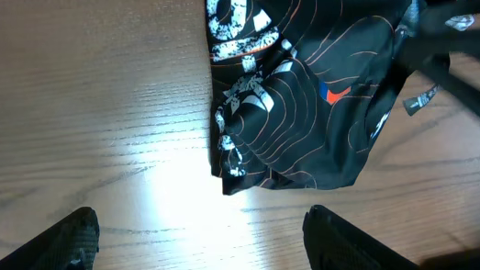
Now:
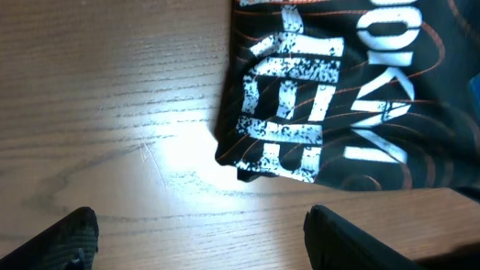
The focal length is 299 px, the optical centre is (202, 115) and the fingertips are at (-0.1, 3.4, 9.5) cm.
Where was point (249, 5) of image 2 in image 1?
[220, 60]
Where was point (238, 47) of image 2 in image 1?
[216, 91]
